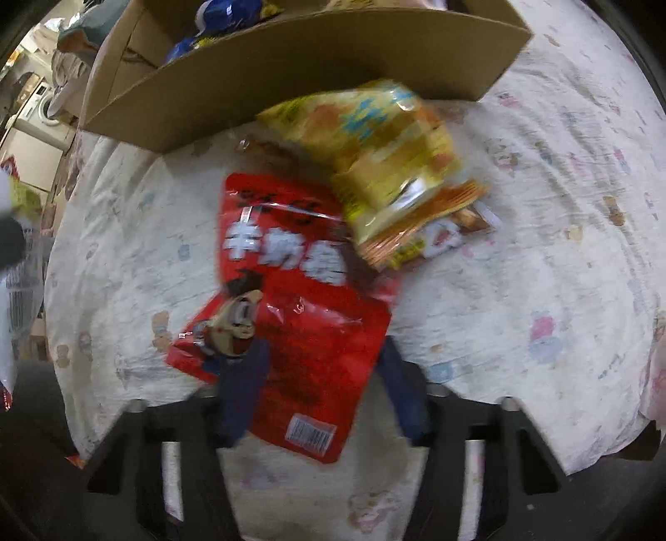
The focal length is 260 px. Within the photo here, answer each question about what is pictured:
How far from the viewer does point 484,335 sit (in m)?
0.104

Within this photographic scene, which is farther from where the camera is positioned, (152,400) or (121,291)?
(121,291)

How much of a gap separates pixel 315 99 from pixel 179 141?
0.145m

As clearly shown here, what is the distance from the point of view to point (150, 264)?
15.5 cm

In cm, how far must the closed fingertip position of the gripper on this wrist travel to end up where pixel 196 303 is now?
8.1

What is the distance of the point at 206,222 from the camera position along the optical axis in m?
0.150

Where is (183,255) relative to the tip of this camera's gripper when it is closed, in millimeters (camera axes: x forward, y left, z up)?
(20, 91, 50)

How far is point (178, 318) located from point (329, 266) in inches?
4.00

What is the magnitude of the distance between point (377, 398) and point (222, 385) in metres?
0.071

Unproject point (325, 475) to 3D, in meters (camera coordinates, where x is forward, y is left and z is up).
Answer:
(0.107, -0.002, -0.106)

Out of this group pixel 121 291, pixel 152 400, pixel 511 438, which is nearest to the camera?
pixel 511 438

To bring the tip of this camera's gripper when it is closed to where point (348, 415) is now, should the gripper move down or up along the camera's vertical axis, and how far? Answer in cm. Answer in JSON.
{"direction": "down", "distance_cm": 2.3}

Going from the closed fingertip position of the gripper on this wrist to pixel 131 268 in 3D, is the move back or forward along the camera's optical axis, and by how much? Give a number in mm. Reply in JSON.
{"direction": "forward", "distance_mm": 30}

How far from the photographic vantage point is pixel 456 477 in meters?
0.041

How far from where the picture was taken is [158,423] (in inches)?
2.37

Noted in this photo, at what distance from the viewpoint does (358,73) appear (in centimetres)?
11.5

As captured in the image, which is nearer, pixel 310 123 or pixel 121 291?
pixel 310 123

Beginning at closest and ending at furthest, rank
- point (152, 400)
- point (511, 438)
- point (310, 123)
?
point (511, 438), point (310, 123), point (152, 400)

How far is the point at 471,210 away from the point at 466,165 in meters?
0.036

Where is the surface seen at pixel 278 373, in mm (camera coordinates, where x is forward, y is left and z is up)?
(105, 19, -42)

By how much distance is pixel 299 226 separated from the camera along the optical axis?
0.117 metres

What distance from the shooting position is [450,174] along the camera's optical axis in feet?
0.305

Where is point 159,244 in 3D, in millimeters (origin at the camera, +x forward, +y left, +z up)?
(156, 117, 23)

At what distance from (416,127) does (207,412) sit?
4.93 inches

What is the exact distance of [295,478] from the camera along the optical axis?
11.0cm

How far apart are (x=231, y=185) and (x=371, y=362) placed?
4.23 inches

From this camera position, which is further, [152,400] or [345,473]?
[152,400]
